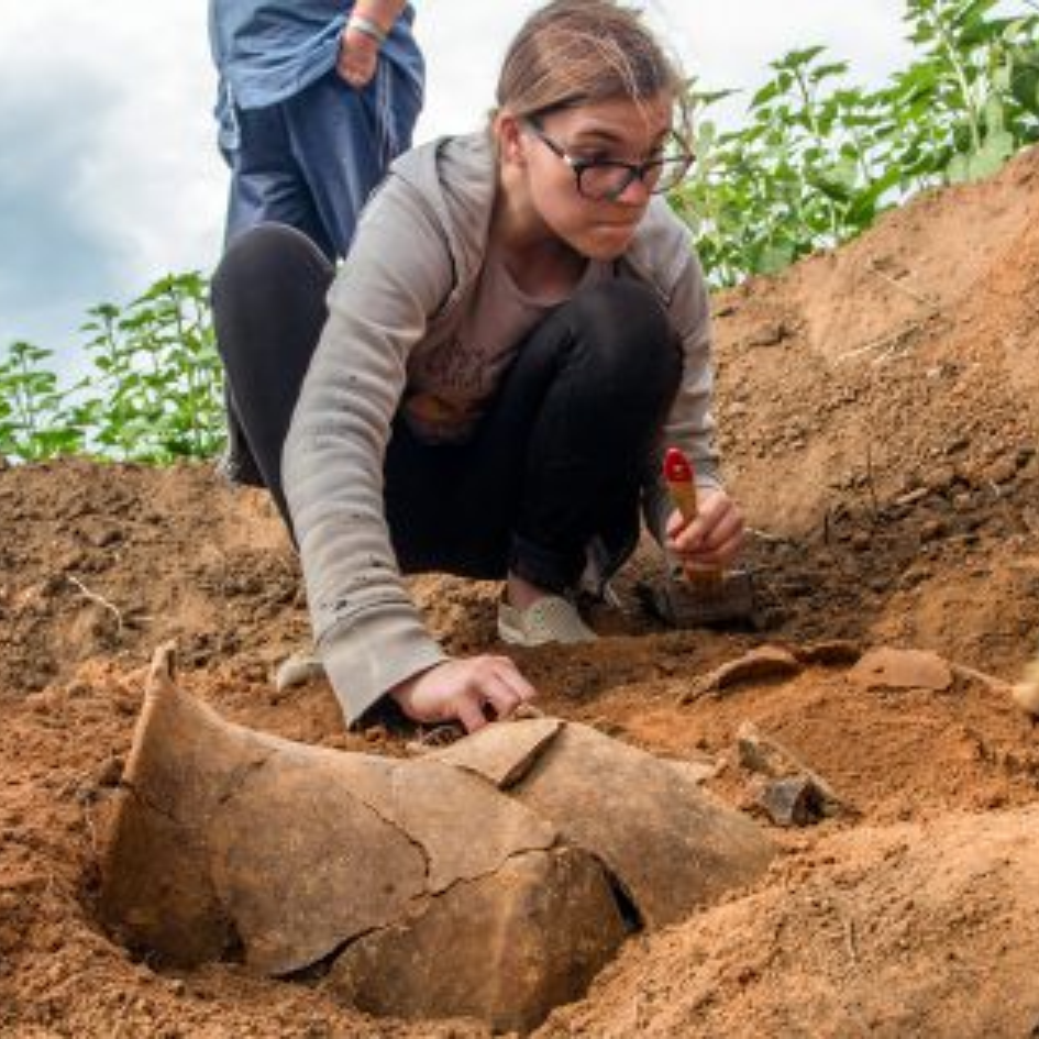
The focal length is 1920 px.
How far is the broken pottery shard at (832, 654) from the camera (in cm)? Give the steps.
Edge pixels: (793, 651), (863, 651)
Physical size ≈ 10.2 cm
Size in the image = 863 - 793 = 70 px
Distance = focal length * physical size / size in the image = 1920 * 10.2 / 70 = 279.8 cm
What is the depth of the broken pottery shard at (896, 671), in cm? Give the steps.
Edge pixels: (850, 670), (955, 676)
Physical size ≈ 14.1 cm
Size in the image = sqrt((955 - 850)^2 + (676 - 670)^2) = 105 px
Distance = focal length * physical size / size in the image = 1920 * 14.1 / 105 = 257.8 cm
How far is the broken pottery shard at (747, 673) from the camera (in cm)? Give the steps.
Edge pixels: (692, 689), (801, 662)
Physical size ≈ 15.8 cm
Size in the image = sqrt((801 - 692)^2 + (689 - 662)^2) = 112 px
Distance = focal length * physical size / size in the image = 1920 * 15.8 / 112 = 270.9 cm
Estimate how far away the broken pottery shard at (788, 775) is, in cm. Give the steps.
Edge pixels: (742, 724), (850, 814)
Physical size ≈ 15.7 cm
Size in the image = sqrt((850 - 742)^2 + (814 - 724)^2) = 141 px
Distance = focal length * physical size / size in the image = 1920 * 15.7 / 141 = 213.8 cm
